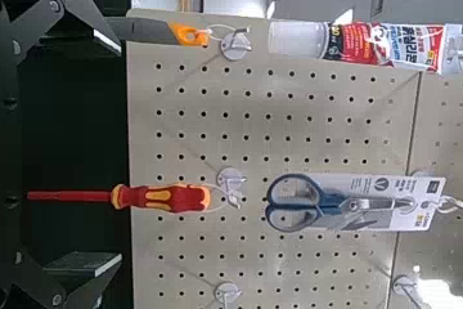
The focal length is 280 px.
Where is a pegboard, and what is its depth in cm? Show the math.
Pixel: (270, 115)
Edge pixels: (130, 159), (407, 159)
Size in the image = 407 - 130 = 277 px
Real size ≈ 39.3 cm
Depth = focal length × real size / size in the image = 280 × 39.3 / 277 = 39.7 cm
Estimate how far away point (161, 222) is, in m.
0.388
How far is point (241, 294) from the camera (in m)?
0.419
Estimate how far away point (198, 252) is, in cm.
40.1
